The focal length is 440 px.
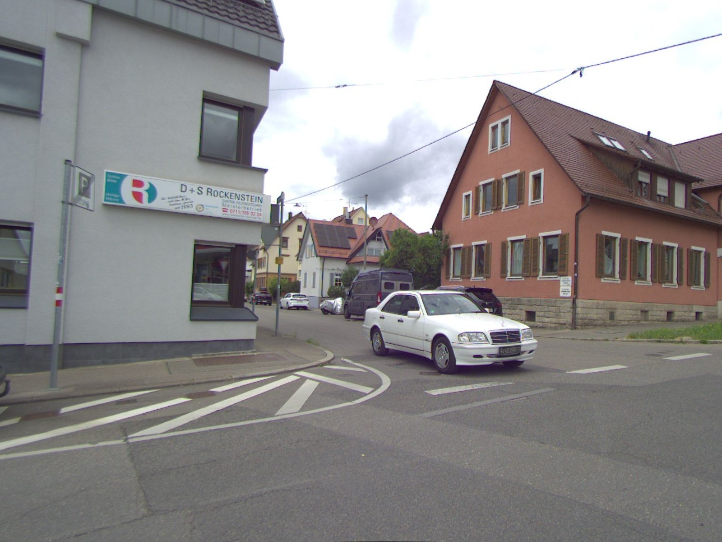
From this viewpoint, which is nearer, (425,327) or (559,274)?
(425,327)

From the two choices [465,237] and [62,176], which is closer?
[62,176]

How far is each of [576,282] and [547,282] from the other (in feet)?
4.26

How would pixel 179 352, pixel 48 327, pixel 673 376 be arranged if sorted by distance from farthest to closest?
pixel 179 352, pixel 48 327, pixel 673 376

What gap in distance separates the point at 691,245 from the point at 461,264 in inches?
402

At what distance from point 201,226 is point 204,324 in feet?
6.45

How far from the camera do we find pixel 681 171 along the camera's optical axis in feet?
61.9

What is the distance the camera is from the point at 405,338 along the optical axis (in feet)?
28.3

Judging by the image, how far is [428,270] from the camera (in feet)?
82.7

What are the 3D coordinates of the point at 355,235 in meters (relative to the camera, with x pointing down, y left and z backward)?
(-3.61, 0.56, -47.72)

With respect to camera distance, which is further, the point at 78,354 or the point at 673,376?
the point at 78,354

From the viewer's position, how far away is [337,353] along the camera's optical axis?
10216 millimetres

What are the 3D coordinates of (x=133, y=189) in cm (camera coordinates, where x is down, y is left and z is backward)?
(-150, 433, -881)

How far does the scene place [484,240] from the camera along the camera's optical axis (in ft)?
65.9

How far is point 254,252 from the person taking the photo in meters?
18.1

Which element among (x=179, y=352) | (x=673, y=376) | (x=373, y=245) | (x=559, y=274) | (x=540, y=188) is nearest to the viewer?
(x=673, y=376)

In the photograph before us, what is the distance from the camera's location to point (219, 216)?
9500 mm

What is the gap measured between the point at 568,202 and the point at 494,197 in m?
4.18

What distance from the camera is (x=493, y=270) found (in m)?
19.5

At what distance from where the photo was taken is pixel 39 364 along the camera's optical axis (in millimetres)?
8108

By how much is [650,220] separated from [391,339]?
46.9ft

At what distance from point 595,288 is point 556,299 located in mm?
1453

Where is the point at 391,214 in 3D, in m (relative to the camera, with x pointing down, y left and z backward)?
(-5.85, -3.35, -47.80)
